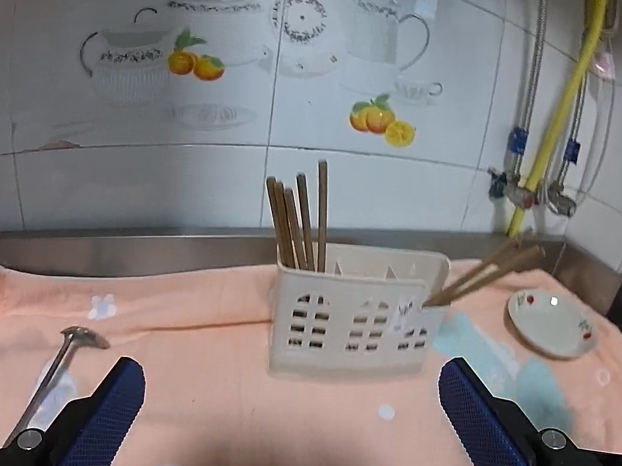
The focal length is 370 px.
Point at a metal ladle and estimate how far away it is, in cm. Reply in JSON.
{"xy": [50, 379], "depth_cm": 32.1}
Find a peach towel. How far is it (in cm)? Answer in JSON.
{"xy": [229, 439], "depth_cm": 31.9}
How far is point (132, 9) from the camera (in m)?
0.311
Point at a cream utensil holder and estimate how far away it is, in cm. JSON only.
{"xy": [357, 317], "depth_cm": 36.4}
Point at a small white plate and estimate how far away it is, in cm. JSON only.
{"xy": [551, 323], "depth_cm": 52.8}
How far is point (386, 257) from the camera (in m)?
0.406
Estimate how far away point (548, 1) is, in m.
0.384
